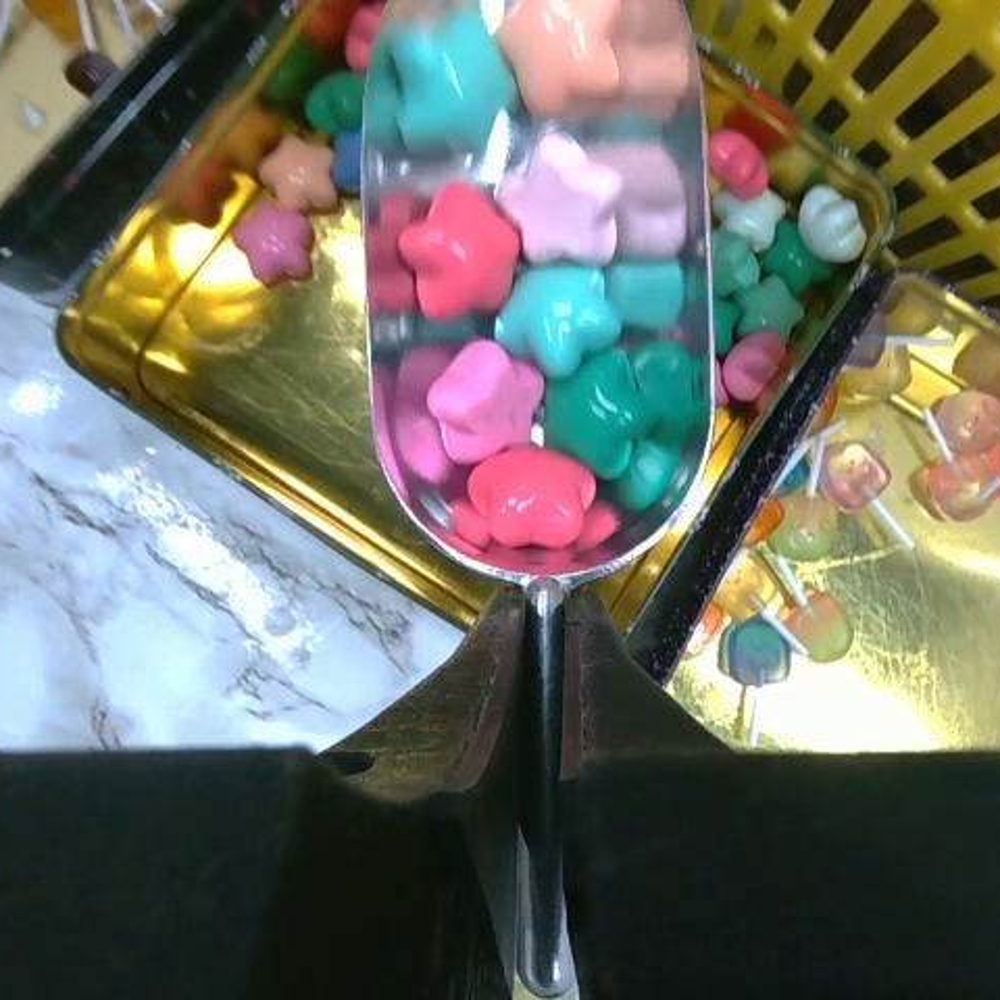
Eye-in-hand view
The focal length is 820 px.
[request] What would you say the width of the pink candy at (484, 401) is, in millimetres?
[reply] 19 mm
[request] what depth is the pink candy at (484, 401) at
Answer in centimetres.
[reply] 13.4 cm
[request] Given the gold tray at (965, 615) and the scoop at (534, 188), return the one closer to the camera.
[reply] the scoop
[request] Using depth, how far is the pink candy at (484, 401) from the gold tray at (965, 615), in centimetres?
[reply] 21.4 cm
